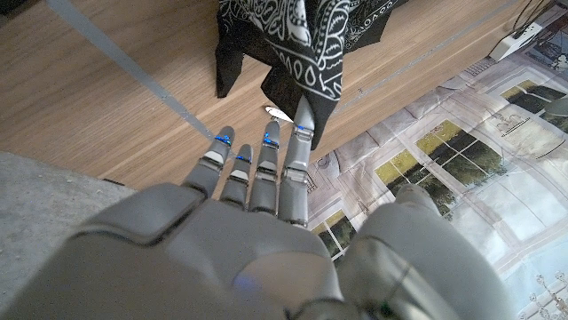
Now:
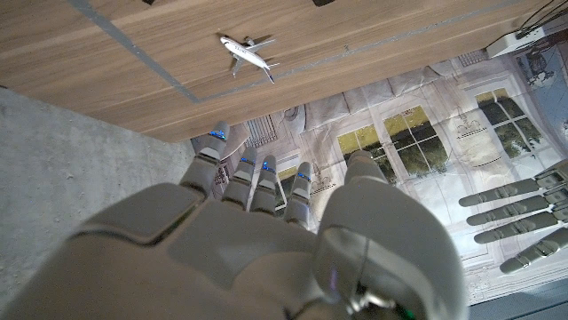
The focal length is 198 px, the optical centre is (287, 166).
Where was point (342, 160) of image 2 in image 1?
[386, 191]
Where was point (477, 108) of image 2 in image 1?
[509, 104]
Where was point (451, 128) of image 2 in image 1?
[490, 129]
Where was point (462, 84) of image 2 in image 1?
[481, 89]
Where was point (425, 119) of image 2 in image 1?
[458, 129]
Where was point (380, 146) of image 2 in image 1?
[421, 167]
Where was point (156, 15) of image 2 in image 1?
[223, 104]
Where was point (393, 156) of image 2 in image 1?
[439, 172]
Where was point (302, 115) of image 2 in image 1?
[334, 160]
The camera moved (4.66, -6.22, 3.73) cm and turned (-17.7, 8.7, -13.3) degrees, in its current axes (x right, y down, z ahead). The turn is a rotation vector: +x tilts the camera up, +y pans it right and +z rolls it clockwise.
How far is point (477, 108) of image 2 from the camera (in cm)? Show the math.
Match in image 1: (509, 104)
Lens distortion: small
With the camera's turn undone = (509, 104) rotated by (17.7, -8.7, 13.3) degrees = (482, 95)
Parallax in y = 95 - 108 = -13 px
Pixels from centre = 95 - 166 = -71 px
Depth = (focal length * move down - pixels from centre * move ahead) / parallax = (198 * (-6.22) - (-71) * 3.73) / (-13) = (-1231.56 - (-264.83)) / (-13) = -966.73 / (-13) = 74.4 cm
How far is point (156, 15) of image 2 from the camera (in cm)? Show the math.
Match in image 1: (223, 104)
Lens distortion: small, but non-square pixels can throw off triangulation
Depth by eye ≈ 28.6 cm
